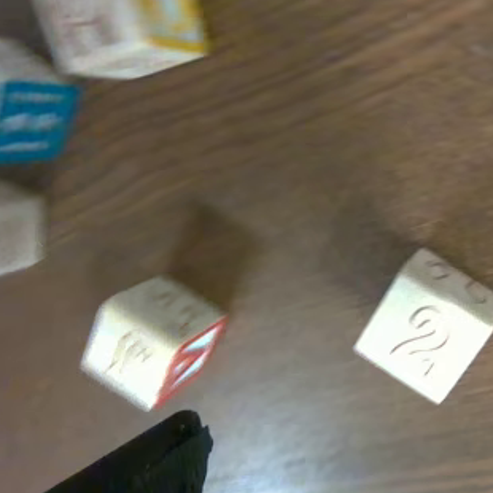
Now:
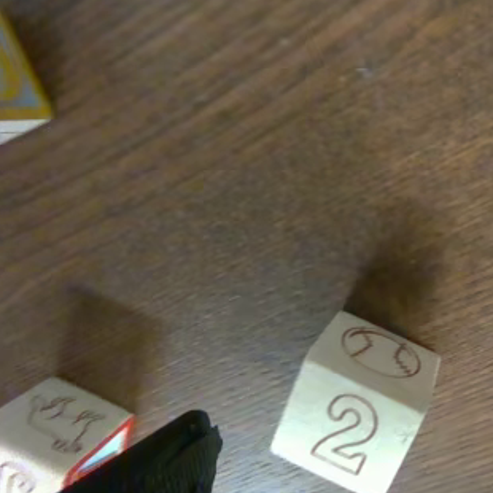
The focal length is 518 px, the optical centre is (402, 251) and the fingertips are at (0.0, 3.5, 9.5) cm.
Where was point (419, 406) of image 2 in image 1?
[485, 326]
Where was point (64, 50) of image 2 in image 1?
out of view
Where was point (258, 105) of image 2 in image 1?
[382, 65]
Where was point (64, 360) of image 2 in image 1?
[175, 261]
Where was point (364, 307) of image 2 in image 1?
[442, 247]
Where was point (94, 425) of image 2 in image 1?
[197, 317]
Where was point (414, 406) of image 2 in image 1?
[481, 326]
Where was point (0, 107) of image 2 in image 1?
[177, 39]
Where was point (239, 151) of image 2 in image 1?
[358, 102]
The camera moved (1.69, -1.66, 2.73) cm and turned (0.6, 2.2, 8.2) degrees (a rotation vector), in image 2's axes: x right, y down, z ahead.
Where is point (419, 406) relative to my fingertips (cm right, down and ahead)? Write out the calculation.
Same point in image 1: (485, 326)
Lens distortion: small
With the camera's turn undone = (485, 326) rotated by (-0.6, -2.2, -8.2) degrees = (475, 320)
Shift in y = 320 − 406 = -86 px
Pixels from centre = 320 − 251 = 69 px
Depth = (focal length × move down − pixels from centre × move ahead) / shift = (518 × (-1.66) − 69 × 2.73) / (-86) = (-859.88 − 188.37) / (-86) = -1048.25 / (-86) = 12.2 cm
Right of the camera = (x − centre x) × depth / focal length = (419 − 402) × 12.2 / 518 = 0.4 cm
Down from the camera = (y − centre y) × depth / focal length = (406 − 251) × 12.2 / 518 = 3.7 cm
Offset = (right, down, depth) − fingertips = (0.4, 3.7, 12.2) − (0.0, 3.5, 9.5) = (0.4, 0.2, 2.7) cm
Between the fingers? no
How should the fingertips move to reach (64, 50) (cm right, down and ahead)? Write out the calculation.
Same point in image 1: out of view, so can't triangulate
Depth ≈ 14.0 cm
Right of the camera ≈ -9.3 cm
Down from the camera ≈ -5.5 cm
Offset = (right, down, depth) − fingertips = (-9.3, -5.5, 14.0) − (0.0, 3.5, 9.5) = (-9.3, -9.0, 4.5) cm
Between the fingers? no
